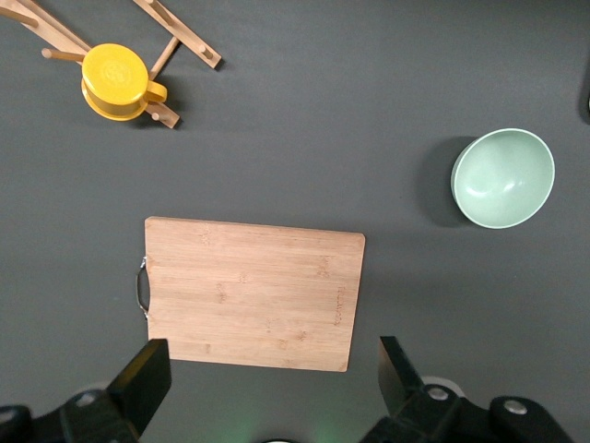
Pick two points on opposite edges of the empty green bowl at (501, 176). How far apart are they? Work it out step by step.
Actual size ≈ 13.2 cm
Edges: (482, 136), (525, 221)
Size in pixels = √((525 - 482)² + (221 - 136)²) = 95 px
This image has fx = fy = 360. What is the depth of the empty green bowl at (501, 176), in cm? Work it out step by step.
Depth = focal length × actual size / size in pixels = 360 × 13.2 / 95 = 50.0 cm
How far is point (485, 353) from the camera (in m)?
0.60
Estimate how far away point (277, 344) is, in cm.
58.2
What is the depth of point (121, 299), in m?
0.57
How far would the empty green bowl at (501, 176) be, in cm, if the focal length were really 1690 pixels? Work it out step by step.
Depth = focal length × actual size / size in pixels = 1690 × 13.2 / 95 = 234.8 cm
